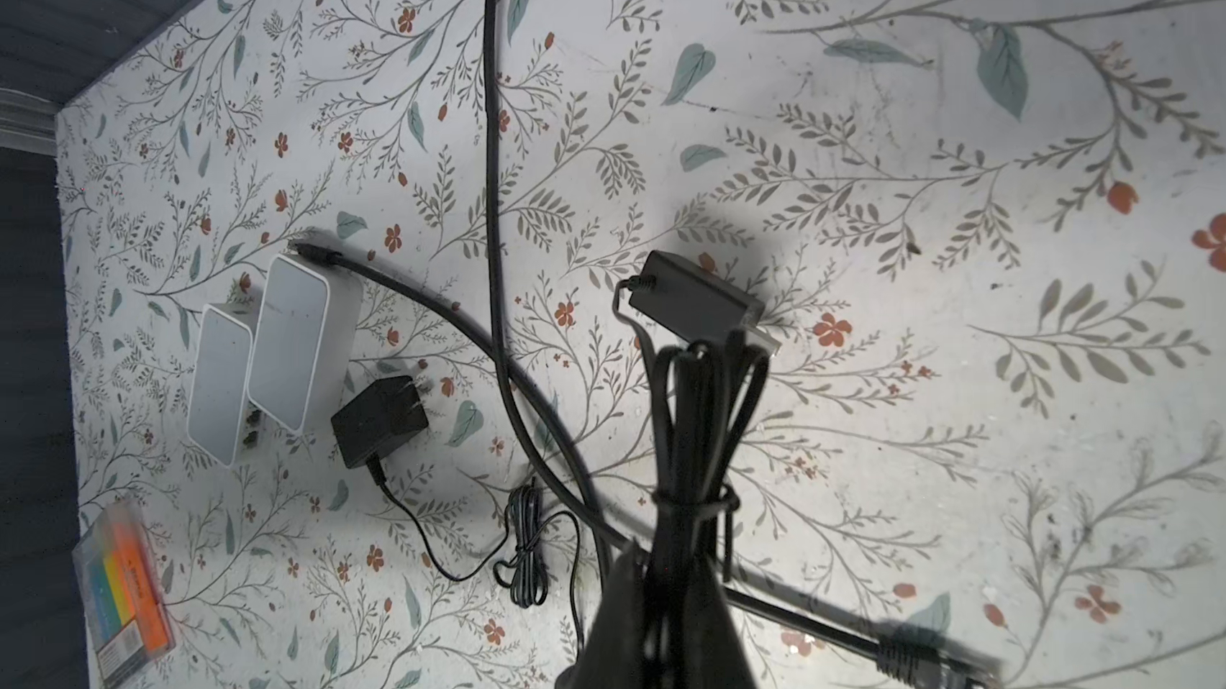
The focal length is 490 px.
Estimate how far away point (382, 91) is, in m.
0.324
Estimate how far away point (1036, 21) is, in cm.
18.1
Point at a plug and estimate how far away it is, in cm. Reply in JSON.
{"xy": [381, 418], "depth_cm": 28.8}
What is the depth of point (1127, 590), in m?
0.170
